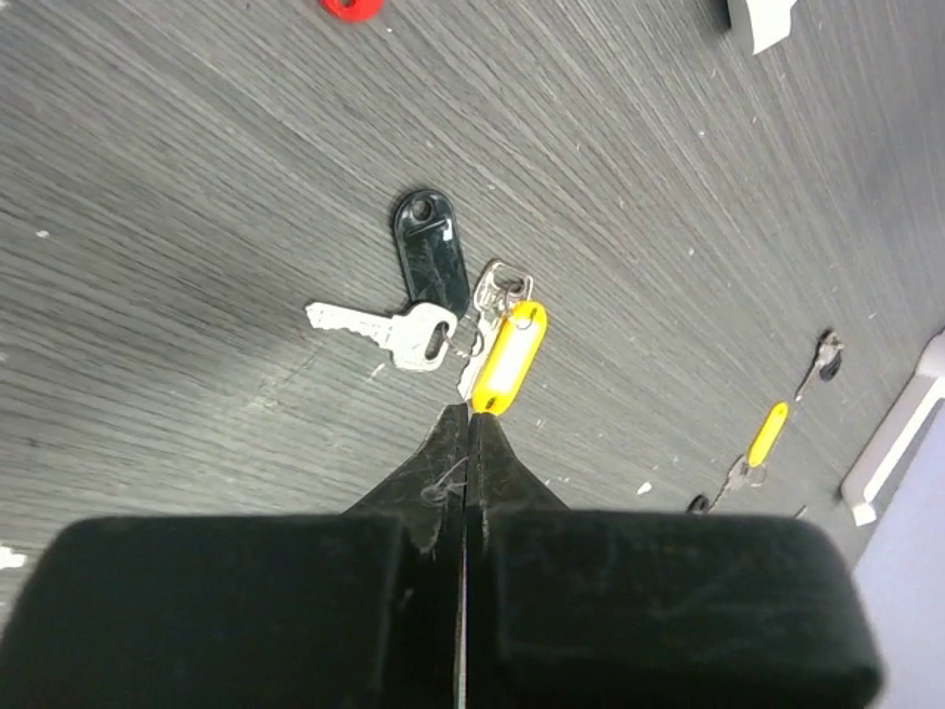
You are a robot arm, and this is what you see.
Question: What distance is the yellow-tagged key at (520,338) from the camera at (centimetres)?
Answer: Looks like 22.2 cm.

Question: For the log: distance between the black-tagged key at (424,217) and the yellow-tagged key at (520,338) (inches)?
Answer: I'd say 2.5 in.

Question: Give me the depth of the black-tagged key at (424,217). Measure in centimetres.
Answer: 18.5 cm or so.

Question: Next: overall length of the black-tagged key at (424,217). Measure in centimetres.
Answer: I'd put the black-tagged key at (424,217) at 3.9 cm.

